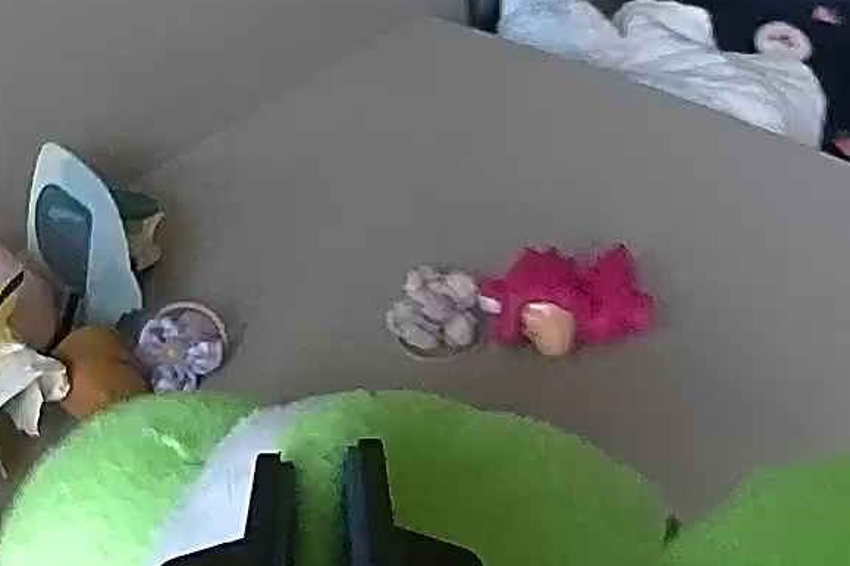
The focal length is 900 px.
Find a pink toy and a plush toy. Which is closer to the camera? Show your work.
Pink toy: pixel (551, 299), depth ≈ 33.7 cm
Plush toy: pixel (78, 557), depth ≈ 12.3 cm
Comparison: 12.3 < 33.7
Closer: plush toy
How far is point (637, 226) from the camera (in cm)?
40.6
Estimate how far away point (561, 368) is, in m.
0.352
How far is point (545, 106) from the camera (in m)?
0.500
